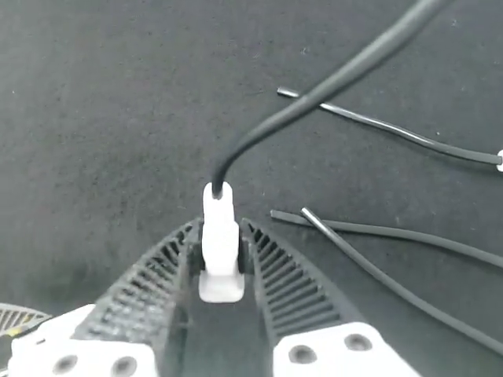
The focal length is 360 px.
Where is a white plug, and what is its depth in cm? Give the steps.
Pixel: (220, 239)
Edge pixels: (202, 242), (239, 242)
Span in the image = 239 - 202 = 37 px
Real span ≈ 1.3 cm
Depth = focal length * real span / span in the image = 360 * 1.3 / 37 = 12.6 cm
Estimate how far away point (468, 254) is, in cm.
17.6
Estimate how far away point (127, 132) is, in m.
0.239
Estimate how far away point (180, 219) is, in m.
0.209
